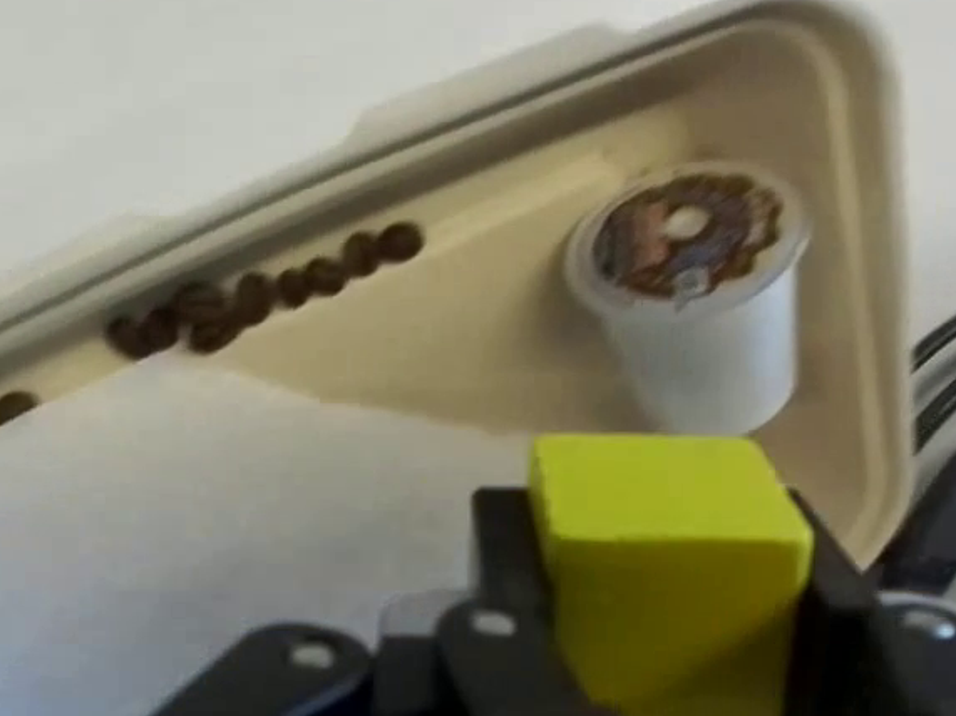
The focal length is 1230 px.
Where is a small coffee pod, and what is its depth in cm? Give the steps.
Pixel: (710, 327)
Edges: (568, 285), (796, 306)
Apparent size = sqrt((796 - 568)^2 + (306 - 285)^2) = 229 px
Physical size: about 4.7 cm
Depth = focal length * physical size / apparent size = 1230 * 4.7 / 229 = 25.2 cm
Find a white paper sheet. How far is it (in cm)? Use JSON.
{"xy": [134, 509], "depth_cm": 26.7}
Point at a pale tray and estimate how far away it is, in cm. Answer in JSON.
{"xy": [842, 173], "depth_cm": 25.2}
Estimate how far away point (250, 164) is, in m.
0.262
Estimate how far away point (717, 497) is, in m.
0.155
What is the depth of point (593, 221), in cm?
27.1
